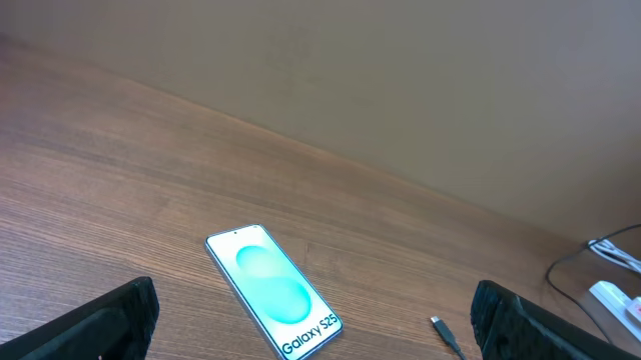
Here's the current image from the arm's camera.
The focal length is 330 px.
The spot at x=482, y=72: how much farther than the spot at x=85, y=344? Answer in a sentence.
Subtracting the depth of the spot at x=85, y=344 from that of the spot at x=482, y=72 gives 50.0 cm.
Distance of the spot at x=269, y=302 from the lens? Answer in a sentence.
Seen from the camera, the spot at x=269, y=302 lies at a depth of 28.8 cm.
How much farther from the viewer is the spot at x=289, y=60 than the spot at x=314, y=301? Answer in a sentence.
Measured from the camera, the spot at x=289, y=60 sits behind the spot at x=314, y=301 by 24.7 cm.
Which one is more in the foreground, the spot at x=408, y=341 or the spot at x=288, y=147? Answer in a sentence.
Between the spot at x=288, y=147 and the spot at x=408, y=341, the nearer to the camera turns out to be the spot at x=408, y=341.
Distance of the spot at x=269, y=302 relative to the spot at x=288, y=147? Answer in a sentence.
The straight-line distance between the spot at x=288, y=147 and the spot at x=269, y=302 is 34.4 cm.
